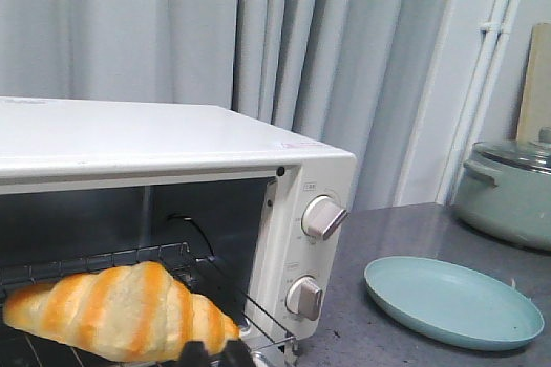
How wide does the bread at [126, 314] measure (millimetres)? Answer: 64 mm
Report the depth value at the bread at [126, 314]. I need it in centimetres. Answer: 32.4 cm
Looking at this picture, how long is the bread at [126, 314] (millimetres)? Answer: 147 mm
